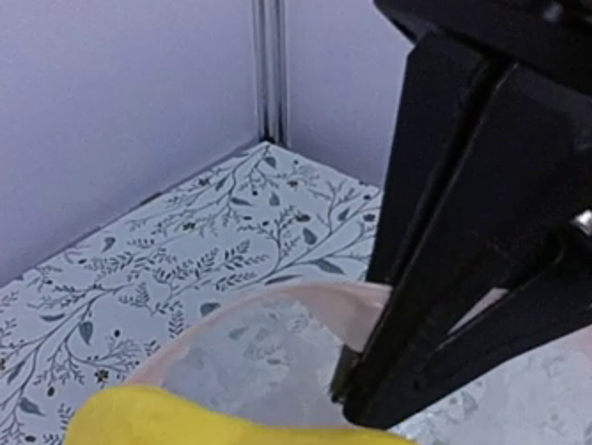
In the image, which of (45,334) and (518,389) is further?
(45,334)

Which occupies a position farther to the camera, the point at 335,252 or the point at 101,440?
the point at 335,252

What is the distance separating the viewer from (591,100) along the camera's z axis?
0.267 ft

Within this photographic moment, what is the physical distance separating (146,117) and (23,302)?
0.836 feet

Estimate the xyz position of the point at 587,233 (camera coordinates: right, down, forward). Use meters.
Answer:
(0.052, 0.001, 0.100)

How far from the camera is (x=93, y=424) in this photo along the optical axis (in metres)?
0.10

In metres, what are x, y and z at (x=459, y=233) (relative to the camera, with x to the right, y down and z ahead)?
(0.028, 0.002, 0.101)

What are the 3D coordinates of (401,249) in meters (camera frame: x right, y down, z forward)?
(0.020, 0.005, 0.113)

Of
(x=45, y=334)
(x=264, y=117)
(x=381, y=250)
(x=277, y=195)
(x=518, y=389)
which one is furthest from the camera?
(x=264, y=117)

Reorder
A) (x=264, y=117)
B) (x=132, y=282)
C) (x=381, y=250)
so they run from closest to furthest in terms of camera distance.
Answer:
(x=381, y=250)
(x=132, y=282)
(x=264, y=117)

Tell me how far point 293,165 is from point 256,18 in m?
0.20

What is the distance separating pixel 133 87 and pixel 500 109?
61.9cm

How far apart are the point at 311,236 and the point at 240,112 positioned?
253 millimetres

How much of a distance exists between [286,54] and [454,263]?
73.5 cm

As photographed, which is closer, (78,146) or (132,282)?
(132,282)

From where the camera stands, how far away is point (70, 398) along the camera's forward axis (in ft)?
1.54

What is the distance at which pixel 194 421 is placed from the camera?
94mm

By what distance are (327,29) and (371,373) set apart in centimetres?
67.8

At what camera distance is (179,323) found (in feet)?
1.78

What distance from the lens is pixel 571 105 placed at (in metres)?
0.08

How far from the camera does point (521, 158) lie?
0.09 metres

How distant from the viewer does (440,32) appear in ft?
0.37

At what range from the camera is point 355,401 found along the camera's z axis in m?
0.12
